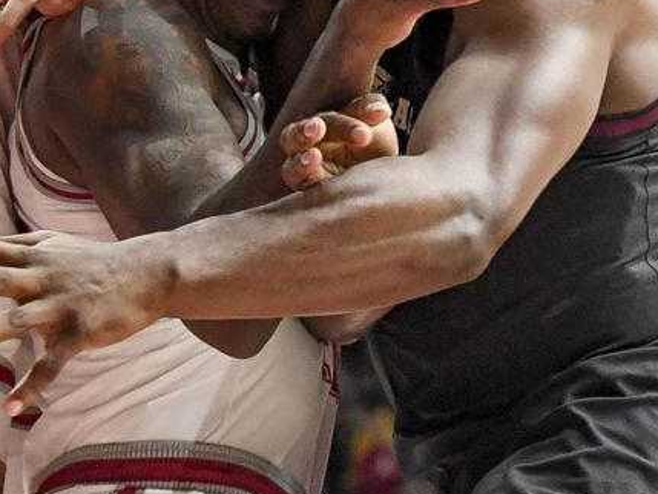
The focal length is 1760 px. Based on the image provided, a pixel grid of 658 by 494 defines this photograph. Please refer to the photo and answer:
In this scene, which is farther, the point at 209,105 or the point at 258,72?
the point at 258,72

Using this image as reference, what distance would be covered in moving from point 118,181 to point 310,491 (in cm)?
74

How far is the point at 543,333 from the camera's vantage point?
9.07 ft

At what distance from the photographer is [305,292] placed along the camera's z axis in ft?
7.23

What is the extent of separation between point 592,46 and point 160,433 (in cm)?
94

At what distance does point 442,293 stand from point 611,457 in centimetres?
40

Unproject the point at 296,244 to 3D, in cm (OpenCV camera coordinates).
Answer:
(-4, 0, 220)

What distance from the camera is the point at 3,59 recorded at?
3113 millimetres

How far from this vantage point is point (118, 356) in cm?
292

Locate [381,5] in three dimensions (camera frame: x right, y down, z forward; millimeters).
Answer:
(69, -322, 2341)

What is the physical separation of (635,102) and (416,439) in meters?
0.71

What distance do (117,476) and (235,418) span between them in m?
0.22

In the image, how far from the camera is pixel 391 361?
303 cm

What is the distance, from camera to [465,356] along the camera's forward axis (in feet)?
9.32

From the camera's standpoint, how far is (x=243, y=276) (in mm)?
2172

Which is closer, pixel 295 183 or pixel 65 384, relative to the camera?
pixel 295 183

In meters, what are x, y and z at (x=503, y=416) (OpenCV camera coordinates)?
(0.28, 0.27, 2.83)

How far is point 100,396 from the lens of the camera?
2.92 metres

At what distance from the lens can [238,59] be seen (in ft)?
10.4

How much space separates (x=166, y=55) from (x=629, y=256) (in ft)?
2.58

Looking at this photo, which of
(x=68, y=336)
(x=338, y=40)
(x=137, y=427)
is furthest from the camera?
(x=137, y=427)

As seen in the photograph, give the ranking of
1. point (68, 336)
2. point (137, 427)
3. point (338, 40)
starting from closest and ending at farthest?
point (68, 336) → point (338, 40) → point (137, 427)

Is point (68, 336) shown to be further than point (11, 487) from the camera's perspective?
No
